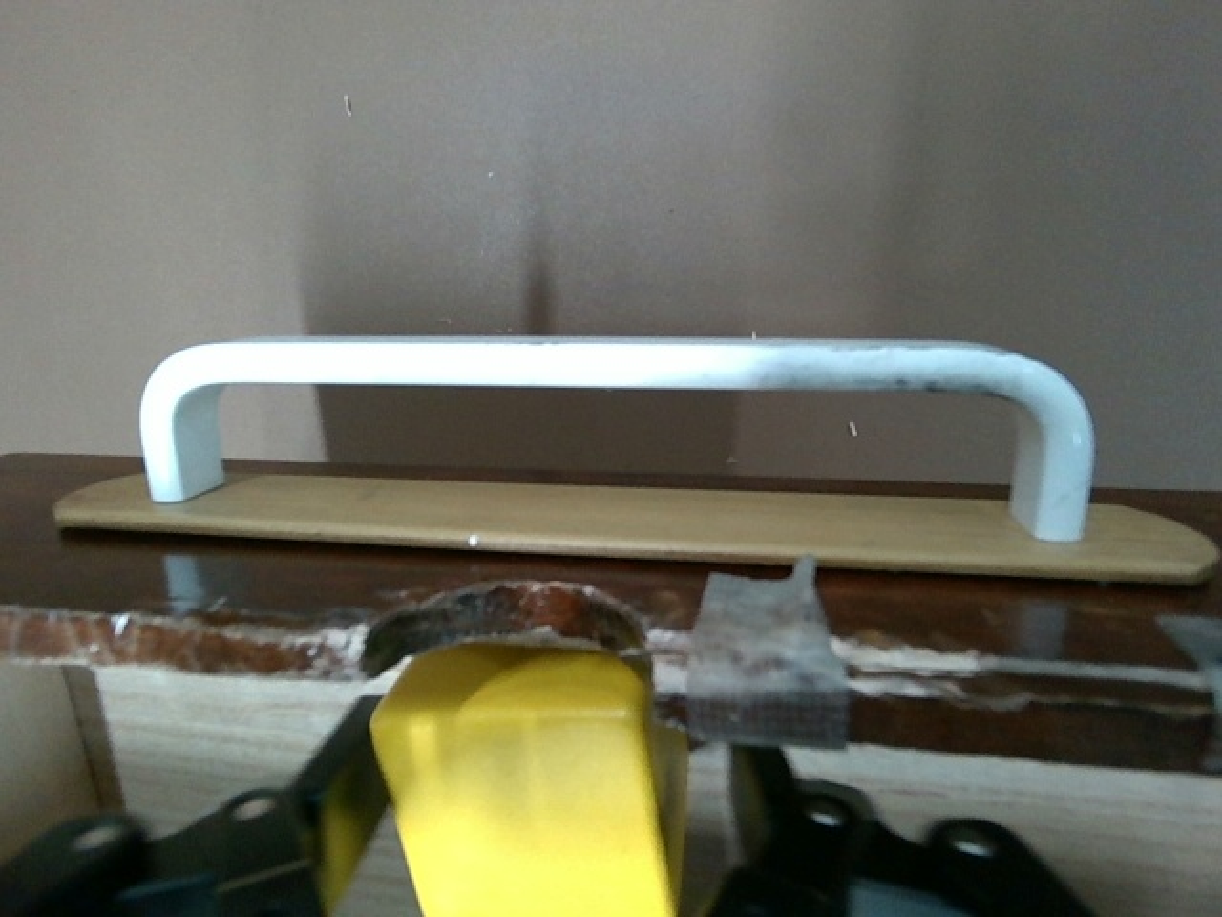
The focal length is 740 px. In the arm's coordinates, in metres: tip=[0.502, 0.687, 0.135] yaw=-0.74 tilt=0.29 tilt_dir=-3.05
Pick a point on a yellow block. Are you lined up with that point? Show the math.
Yellow block: pixel (526, 784)
Where the gripper would land: (567, 730)
Gap right in the picture ≈ 0.002 m
Gap up in the picture ≈ 0.017 m (measured parallel to the ground, though from here the point appears below the landing spot)
Picture right, in the arm's axes = (cos(yaw), sin(yaw)) = (cos(-0.74), sin(-0.74)) = (0.738, -0.674)
Picture up, in the arm's axes = (-sin(yaw), cos(yaw)) = (0.674, 0.738)
Move = gap right × picture right + gap up × picture up = 0.002 × (0.738, -0.674) + 0.017 × (0.674, 0.738) = (0.013, 0.011) m
Target = tip + move = (0.502, 0.687) + (0.013, 0.011) = (0.515, 0.698) m
Length of the move = √(0.013² + 0.011²) = 0.017 m
Lined up (within 0.02 m)? 0.017 < 0.02, so yes
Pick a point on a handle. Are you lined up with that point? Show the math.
Handle: pixel (611, 365)
Where the gripper would land: (567, 730)
Gap right in the picture ≈ 0.014 m
Gap up in the picture ≈ 0.086 m
Picture right, in the arm's axes = (cos(yaw), sin(yaw)) = (cos(-0.74), sin(-0.74)) = (0.738, -0.674)
Picture up, in the arm's axes = (-sin(yaw), cos(yaw)) = (0.674, 0.738)
Move = gap right × picture right + gap up × picture up = 0.014 × (0.738, -0.674) + 0.086 × (0.674, 0.738) = (0.068, 0.054) m
Target = tip + move = (0.502, 0.687) + (0.068, 0.054) = (0.570, 0.741) m
Length of the move = √(0.068² + 0.054²) = 0.087 m
Lined up (within 0.02 m)? 0.087 ≥ 0.02, so no
